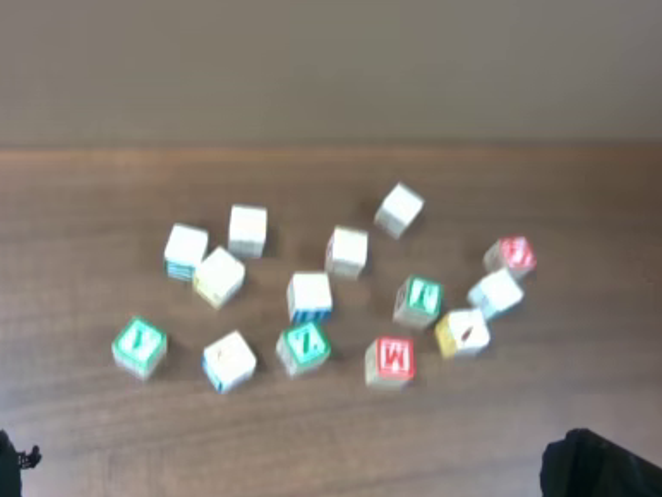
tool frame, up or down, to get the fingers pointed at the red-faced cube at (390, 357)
down
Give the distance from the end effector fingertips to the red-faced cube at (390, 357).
~0.353 meters
